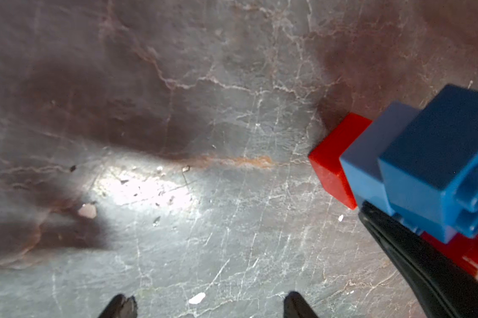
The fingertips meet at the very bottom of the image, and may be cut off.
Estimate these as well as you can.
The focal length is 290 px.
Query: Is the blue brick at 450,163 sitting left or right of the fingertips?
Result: right
